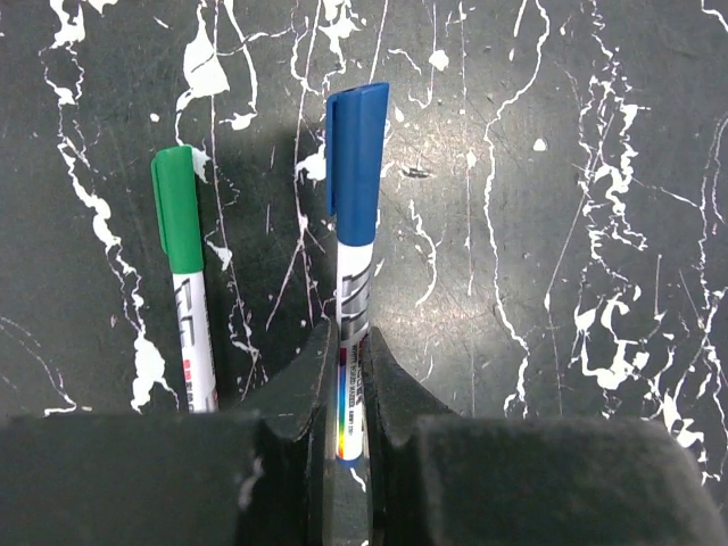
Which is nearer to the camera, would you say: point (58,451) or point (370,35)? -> point (58,451)
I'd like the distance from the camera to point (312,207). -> 161mm
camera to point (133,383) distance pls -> 167mm
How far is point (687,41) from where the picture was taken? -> 163mm
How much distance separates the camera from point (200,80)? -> 148mm
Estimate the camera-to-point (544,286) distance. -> 177mm
